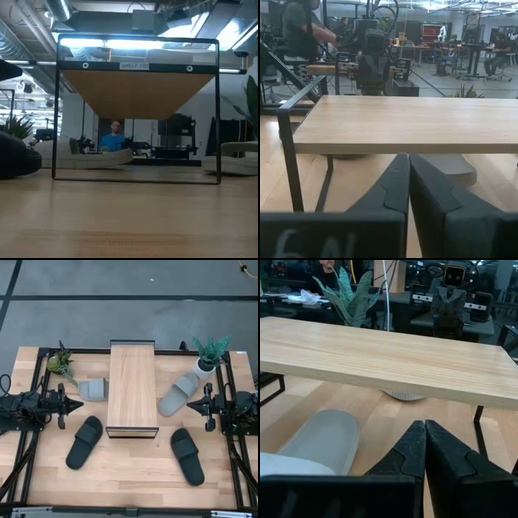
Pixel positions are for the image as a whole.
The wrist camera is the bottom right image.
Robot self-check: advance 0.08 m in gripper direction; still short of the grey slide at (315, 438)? Yes
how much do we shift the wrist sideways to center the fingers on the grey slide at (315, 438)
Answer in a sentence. Lining my fingers up with the grey slide at (315, 438) takes a sideways move of 5.1 in to the left.
